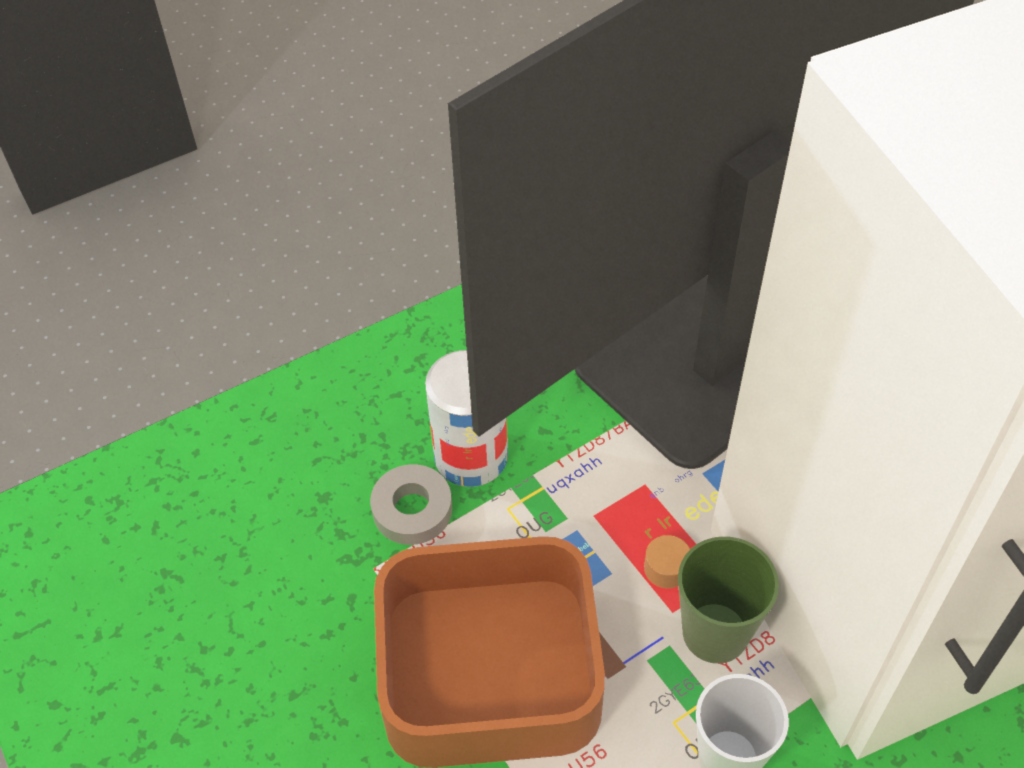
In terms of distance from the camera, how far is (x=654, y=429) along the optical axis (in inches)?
47.74

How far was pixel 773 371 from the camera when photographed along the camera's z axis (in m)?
0.924

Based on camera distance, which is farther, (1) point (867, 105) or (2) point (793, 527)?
(2) point (793, 527)

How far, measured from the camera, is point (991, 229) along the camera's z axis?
0.665 metres

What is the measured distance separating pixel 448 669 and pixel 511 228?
39.3 cm

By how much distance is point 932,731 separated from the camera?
1.055 meters

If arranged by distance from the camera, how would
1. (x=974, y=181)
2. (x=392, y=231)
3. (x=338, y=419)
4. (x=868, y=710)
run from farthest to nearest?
1. (x=392, y=231)
2. (x=338, y=419)
3. (x=868, y=710)
4. (x=974, y=181)

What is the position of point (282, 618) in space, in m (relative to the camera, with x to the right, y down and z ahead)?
(-0.192, 0.196, 1.122)

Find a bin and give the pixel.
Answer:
(488, 652)

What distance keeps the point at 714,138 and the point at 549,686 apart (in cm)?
45.0

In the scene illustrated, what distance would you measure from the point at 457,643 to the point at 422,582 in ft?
0.191

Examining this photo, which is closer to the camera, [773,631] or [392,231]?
[773,631]

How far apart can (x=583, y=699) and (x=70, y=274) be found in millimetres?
1389

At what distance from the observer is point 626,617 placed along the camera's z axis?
1116 millimetres

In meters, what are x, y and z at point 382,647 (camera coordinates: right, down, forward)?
(-0.100, 0.203, 1.031)

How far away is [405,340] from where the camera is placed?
1.290 metres

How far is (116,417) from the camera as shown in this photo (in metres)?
1.986

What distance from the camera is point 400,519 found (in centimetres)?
115.3
